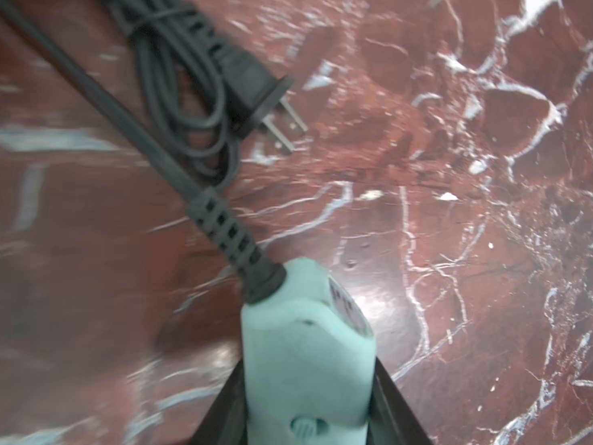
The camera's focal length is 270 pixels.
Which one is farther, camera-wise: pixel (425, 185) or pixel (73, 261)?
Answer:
pixel (425, 185)
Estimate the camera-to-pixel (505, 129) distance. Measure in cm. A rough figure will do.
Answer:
16
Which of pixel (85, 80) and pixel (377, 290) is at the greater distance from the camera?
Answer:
pixel (377, 290)
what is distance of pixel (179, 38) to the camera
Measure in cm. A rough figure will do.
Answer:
9
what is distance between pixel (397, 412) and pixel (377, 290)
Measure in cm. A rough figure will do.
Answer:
8
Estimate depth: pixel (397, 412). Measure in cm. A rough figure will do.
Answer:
7
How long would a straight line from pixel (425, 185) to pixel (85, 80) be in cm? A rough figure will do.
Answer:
15
